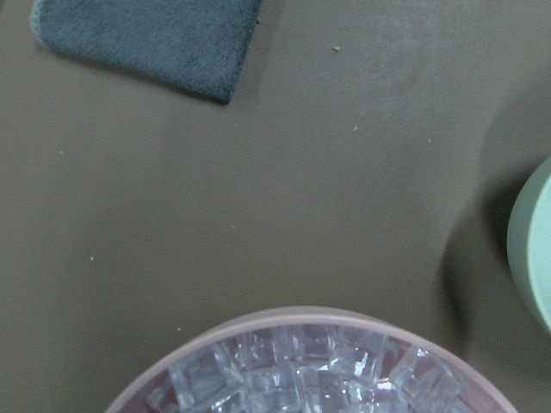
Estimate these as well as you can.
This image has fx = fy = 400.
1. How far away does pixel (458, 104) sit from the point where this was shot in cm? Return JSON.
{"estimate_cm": 24.6}
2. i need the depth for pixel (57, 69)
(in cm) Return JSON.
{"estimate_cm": 24.6}
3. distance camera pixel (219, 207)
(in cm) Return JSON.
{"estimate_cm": 24.9}
